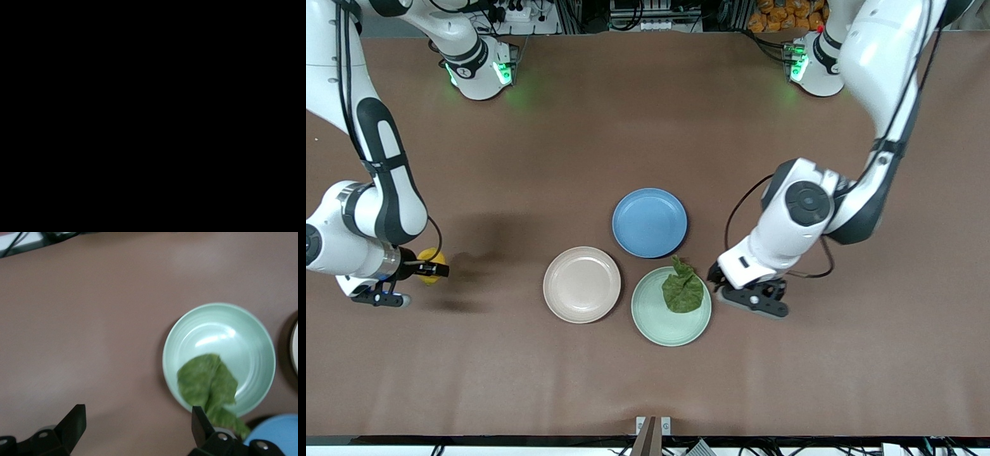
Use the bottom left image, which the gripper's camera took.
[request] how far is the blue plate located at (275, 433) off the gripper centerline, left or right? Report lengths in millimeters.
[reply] 235 millimeters right
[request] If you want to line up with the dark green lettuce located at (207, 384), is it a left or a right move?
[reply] right
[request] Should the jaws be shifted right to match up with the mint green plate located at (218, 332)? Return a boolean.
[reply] true
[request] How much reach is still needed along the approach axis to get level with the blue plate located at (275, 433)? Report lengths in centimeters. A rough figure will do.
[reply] around 15 centimeters
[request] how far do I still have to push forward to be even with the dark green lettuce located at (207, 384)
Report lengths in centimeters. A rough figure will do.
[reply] around 16 centimeters
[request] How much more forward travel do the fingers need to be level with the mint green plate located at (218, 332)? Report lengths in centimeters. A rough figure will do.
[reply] around 18 centimeters
